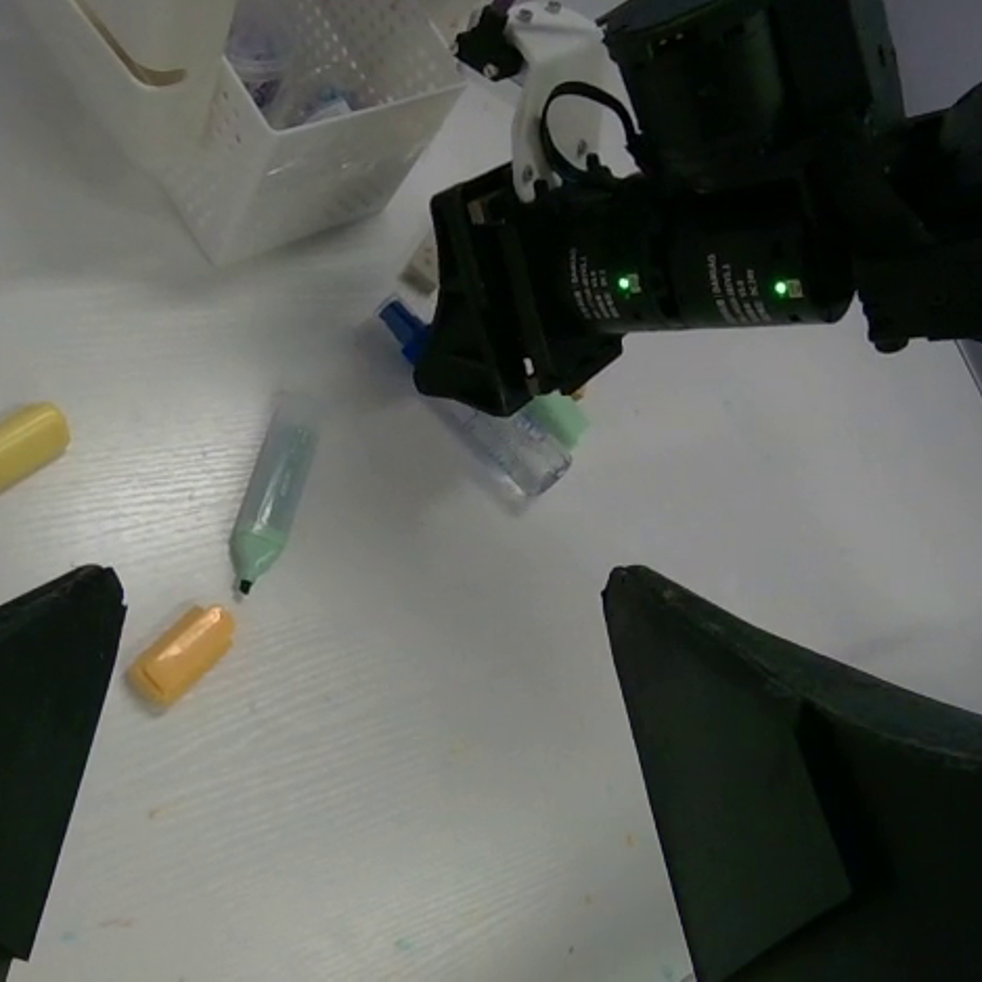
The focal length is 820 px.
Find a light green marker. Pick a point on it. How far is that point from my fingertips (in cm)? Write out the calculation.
Where the fingertips would meet: pixel (361, 580), depth ~ 14.9 cm
Light green marker: pixel (283, 467), depth ~ 38.3 cm
Forward = object depth - fingertip depth = 38.3 - 14.9 = 23.4 cm
Right of the fingertips ~ -4.5 cm
Down from the fingertips ~ -2.7 cm
Straight-line distance = sqrt(forward**2 + right**2 + down**2) = sqrt(23.4**2 + (-4.5)**2 + (-2.7)**2) = 24.0 cm
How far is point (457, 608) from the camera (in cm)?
41.1
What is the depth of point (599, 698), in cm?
42.9
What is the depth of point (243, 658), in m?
0.36
